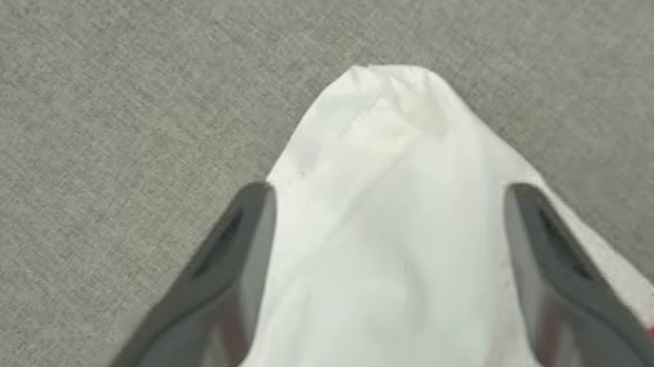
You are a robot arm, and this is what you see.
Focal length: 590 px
- Say the depth of point column 410, row 336.
1. 6.7 in
2. 16.9 in
3. 10.7 in
- 1.
- How far does the camera sit from point column 260, row 161?
1. 2.1 in
2. 3.9 in
3. 1.1 in
4. 7.3 in
- 4.
- Depth estimate for point column 627, row 165, please.
1. 7.1 in
2. 1.5 in
3. 3.3 in
- 1.
- Estimate depth: point column 448, row 171.
1. 6.8 in
2. 3.6 in
- 1.
- distance from camera to point column 443, row 231?
1. 3.4 in
2. 6.7 in
- 2.
- Can you measure point column 472, row 6 to point column 410, row 336?
1. 19.8 in
2. 9.2 in
3. 4.3 in
- 3.
- what's the real distance point column 472, row 269 to point column 260, row 161
1. 2.9 in
2. 5.0 in
3. 1.7 in
- 1.
